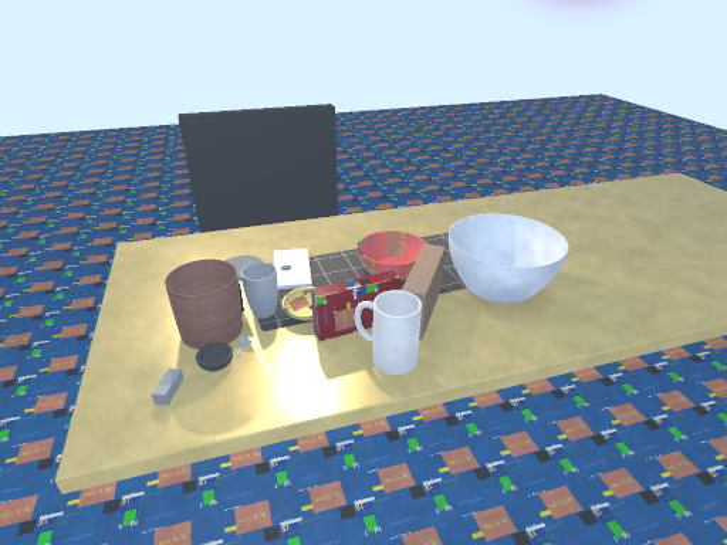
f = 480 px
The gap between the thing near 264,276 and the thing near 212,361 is 8.8 centimeters.
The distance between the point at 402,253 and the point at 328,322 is 30.2 centimeters.
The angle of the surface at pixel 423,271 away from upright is 90 degrees.
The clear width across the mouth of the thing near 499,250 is 20.6 centimeters.
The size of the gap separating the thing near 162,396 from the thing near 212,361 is 2.5 centimeters.
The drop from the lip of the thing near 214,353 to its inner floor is 1.3 centimeters.
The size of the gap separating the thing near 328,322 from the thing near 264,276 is 7.8 centimeters.
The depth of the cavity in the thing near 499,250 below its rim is 9.4 centimeters.
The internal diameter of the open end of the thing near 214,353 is 4.6 centimeters.
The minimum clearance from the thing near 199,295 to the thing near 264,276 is 1.0 centimeters.
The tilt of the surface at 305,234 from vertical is 90 degrees.
